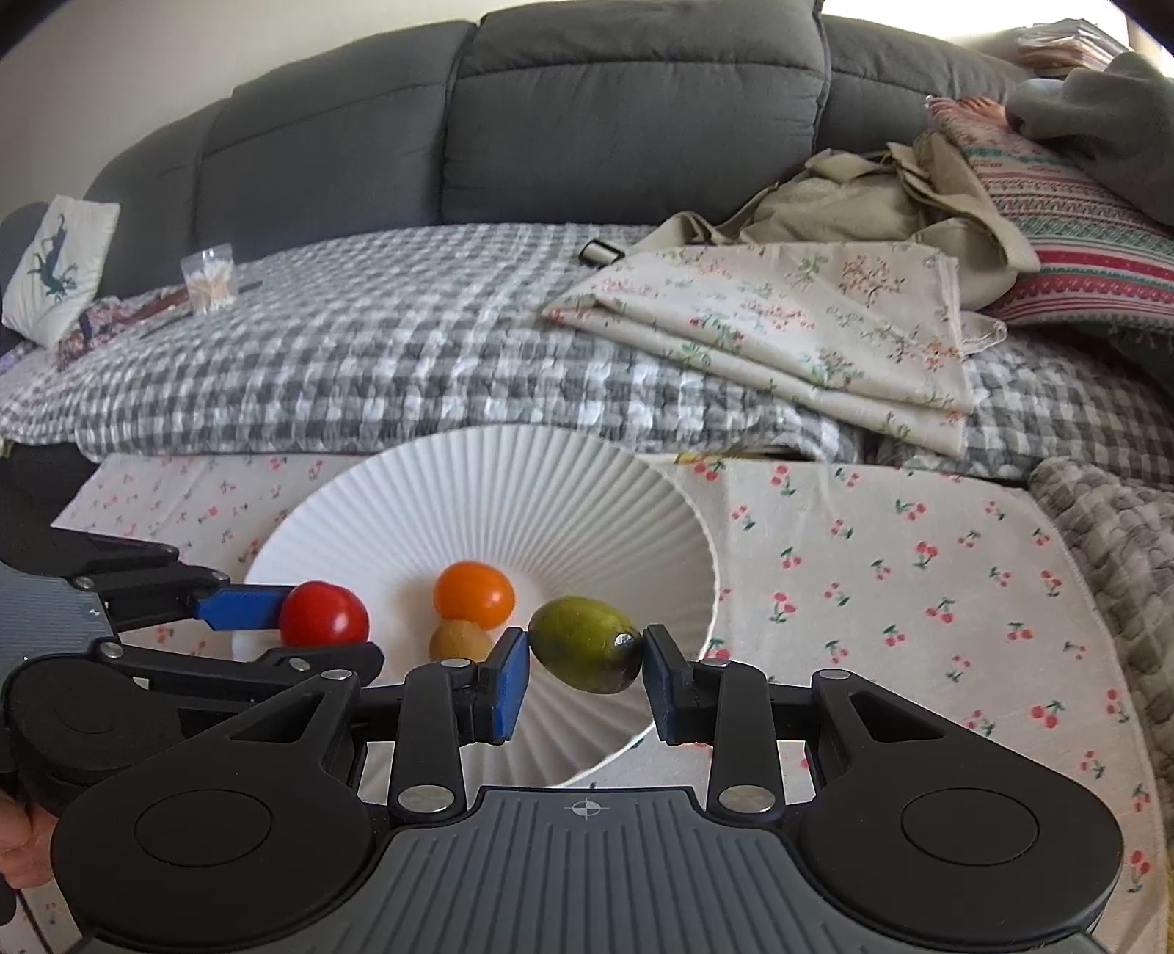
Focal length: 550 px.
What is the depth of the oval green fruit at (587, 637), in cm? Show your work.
Real size: about 2.3 cm
Edge pixels: (572, 687), (598, 601)
Apparent size = sqrt((598 - 572)^2 + (687 - 601)^2) = 90 px
Distance from the camera = focal length * real size / apparent size = 550 * 2.3 / 90 = 14.1 cm
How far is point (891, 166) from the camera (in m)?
0.487
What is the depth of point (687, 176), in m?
0.630
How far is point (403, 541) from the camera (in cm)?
27.1
